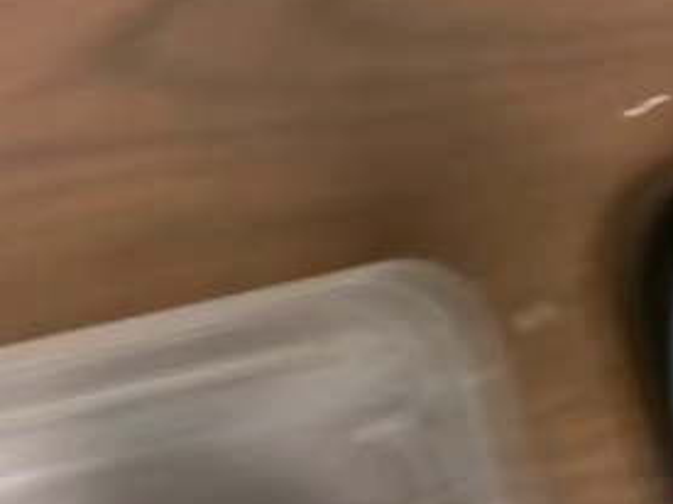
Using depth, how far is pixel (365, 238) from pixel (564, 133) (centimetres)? about 8.1cm
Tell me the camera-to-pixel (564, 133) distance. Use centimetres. about 28.1cm
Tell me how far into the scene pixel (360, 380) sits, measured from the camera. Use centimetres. about 26.4cm
